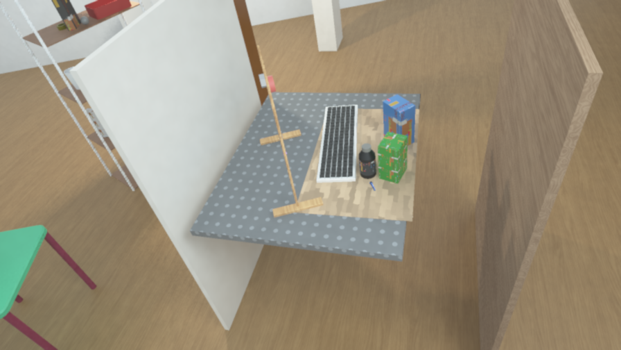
pixel x=349, y=163 depth (from camera): 1.40 m
the bottle at pixel x=367, y=162 depth (from camera): 1.30 m
the keyboard at pixel x=338, y=145 depth (from camera): 1.48 m
the box at pixel x=399, y=117 depth (from camera): 1.35 m
pixel x=398, y=117 depth (from camera): 1.36 m
pixel x=383, y=178 depth (from camera): 1.33 m
pixel x=335, y=164 depth: 1.40 m
camera range to pixel x=569, y=241: 1.85 m
